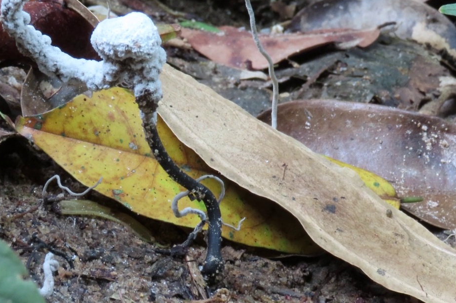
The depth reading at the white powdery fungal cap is 15 centimeters.
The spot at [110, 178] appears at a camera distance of 20 centimeters.
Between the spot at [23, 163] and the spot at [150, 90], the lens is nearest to the spot at [150, 90].
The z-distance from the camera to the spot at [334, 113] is 25 centimeters.
